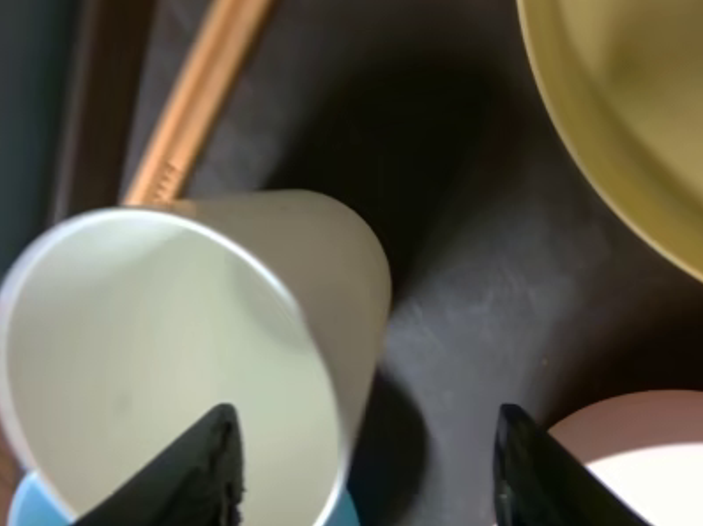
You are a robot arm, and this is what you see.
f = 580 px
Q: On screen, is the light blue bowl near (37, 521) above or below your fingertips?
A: Below
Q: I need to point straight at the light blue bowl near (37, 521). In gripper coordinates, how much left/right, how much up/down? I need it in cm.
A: Left 10.9 cm, down 9.3 cm
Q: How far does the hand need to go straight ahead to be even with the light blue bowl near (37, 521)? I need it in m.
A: Approx. 0.062 m
